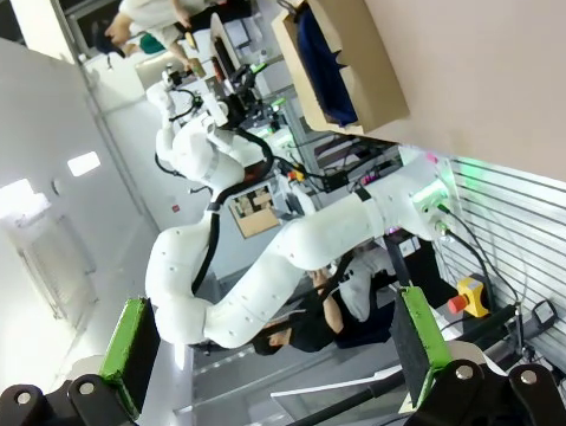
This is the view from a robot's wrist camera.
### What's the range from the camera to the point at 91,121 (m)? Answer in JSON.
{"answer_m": 5.23}

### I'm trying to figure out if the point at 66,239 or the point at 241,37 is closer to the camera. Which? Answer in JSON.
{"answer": "point at 66,239"}

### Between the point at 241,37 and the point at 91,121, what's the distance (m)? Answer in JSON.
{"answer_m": 2.27}

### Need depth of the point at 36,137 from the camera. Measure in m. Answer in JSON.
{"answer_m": 3.51}

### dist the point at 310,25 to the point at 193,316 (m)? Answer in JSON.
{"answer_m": 0.65}

